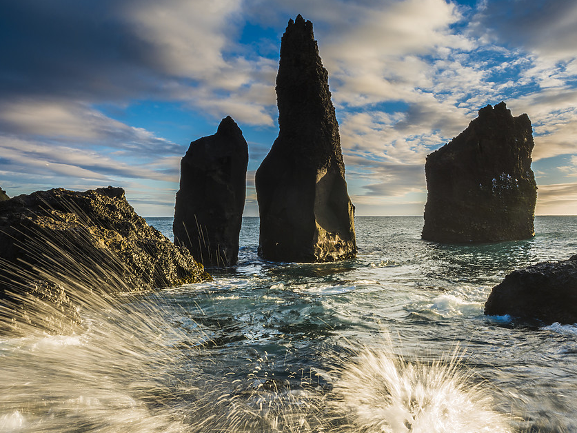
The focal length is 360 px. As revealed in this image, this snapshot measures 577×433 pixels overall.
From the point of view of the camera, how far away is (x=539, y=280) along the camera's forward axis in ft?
20.0

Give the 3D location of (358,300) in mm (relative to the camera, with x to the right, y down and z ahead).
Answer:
(1676, 1938, 8301)

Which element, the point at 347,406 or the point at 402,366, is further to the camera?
the point at 402,366

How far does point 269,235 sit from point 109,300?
11370 mm

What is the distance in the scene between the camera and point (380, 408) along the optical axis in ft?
10.2

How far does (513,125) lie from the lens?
1367 inches

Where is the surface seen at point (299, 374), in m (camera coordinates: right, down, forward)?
(0.16, 1.76, 4.11)

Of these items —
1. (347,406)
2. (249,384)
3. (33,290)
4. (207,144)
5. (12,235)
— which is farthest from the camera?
(207,144)

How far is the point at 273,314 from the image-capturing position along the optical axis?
7.13 meters

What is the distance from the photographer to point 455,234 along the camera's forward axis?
34549 mm

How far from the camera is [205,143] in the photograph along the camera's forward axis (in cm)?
1652

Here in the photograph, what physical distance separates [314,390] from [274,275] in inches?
374

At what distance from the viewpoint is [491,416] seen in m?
2.84

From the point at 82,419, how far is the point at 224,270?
12.0 metres

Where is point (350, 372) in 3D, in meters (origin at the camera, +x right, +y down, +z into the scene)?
(0.73, 1.78, 4.10)

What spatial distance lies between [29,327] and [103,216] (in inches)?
186

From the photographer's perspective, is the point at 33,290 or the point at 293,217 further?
the point at 293,217

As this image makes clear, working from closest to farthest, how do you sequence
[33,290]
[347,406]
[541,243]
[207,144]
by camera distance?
[347,406]
[33,290]
[207,144]
[541,243]

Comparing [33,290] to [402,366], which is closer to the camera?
[402,366]

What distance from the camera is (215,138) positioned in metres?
16.7

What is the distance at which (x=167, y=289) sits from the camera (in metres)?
9.53

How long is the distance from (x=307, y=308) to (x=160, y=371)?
12.2 ft

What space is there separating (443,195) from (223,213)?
27834 mm
